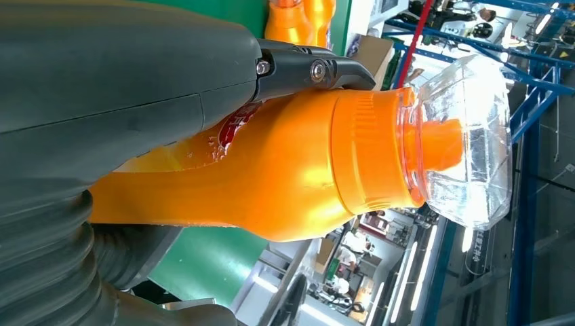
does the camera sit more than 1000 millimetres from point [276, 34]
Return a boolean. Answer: false
